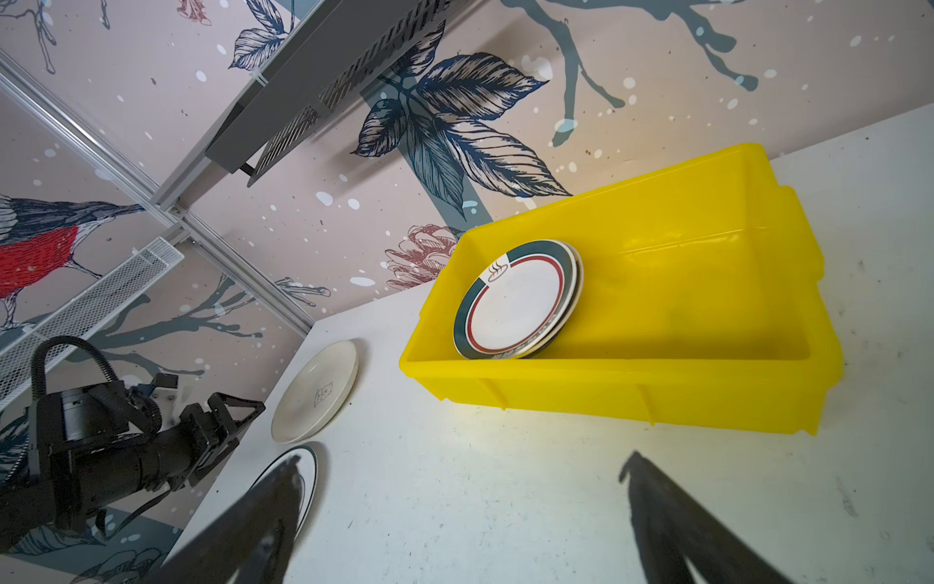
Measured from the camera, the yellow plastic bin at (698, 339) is 315 mm away.
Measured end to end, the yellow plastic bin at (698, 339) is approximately 376 mm.
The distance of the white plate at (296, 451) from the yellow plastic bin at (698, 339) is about 577 mm.
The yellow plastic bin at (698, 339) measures 246 mm across.
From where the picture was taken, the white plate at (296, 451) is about 530 mm away.
